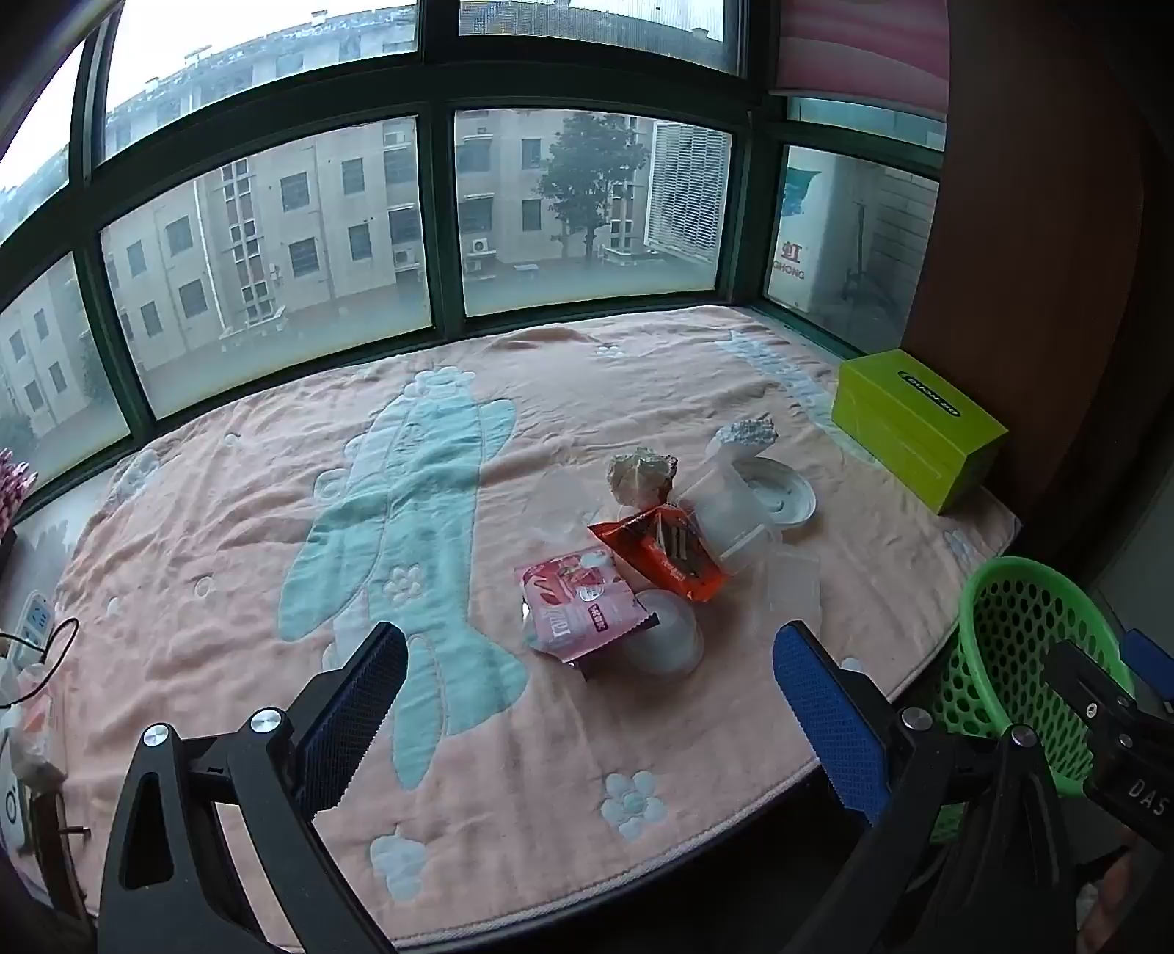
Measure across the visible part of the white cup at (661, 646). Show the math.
True size ≈ 5.6 cm
Edge pixels: (651, 674), (680, 597)
Apparent size = √((680 − 651)² + (674 − 597)²) = 82 px
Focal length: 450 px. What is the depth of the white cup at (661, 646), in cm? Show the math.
Distance = focal length × true size / apparent size = 450 × 5.6 / 82 = 30.7 cm
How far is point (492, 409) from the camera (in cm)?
53.2
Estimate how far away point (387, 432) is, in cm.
49.5
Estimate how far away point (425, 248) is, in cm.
59.7
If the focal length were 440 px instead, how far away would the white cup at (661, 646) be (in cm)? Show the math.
Distance = focal length × true size / apparent size = 440 × 5.6 / 82 = 30.0 cm
